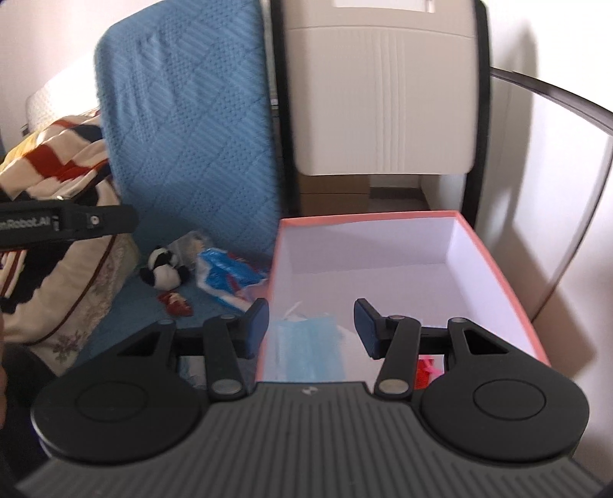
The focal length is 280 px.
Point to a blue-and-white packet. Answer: (224, 276)
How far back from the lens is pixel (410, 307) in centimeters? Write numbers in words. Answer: Forty-two centimetres
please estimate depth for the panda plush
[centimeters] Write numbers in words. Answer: Forty-eight centimetres
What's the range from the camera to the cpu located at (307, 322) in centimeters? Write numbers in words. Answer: No cpu in this image
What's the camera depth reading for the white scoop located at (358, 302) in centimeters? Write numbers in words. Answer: Not in this picture
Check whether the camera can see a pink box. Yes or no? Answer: Yes
